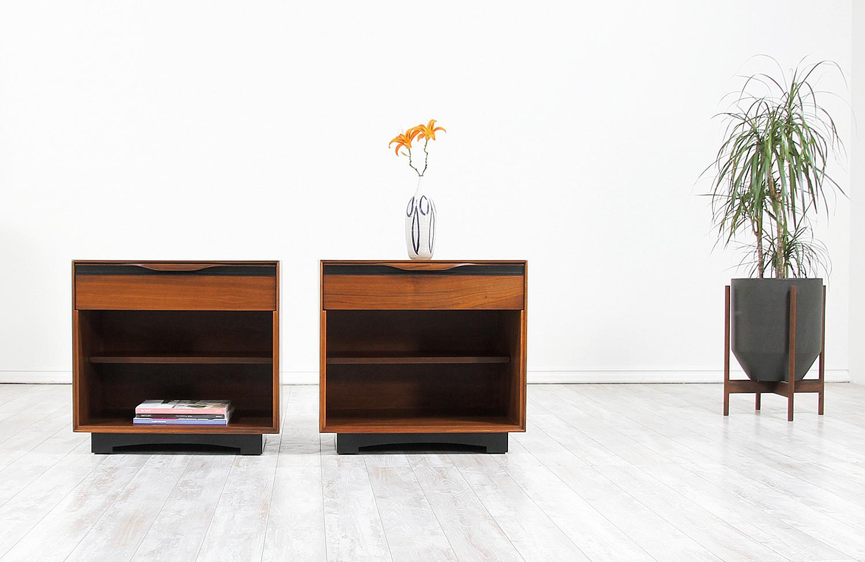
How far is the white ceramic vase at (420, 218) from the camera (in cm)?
277.5
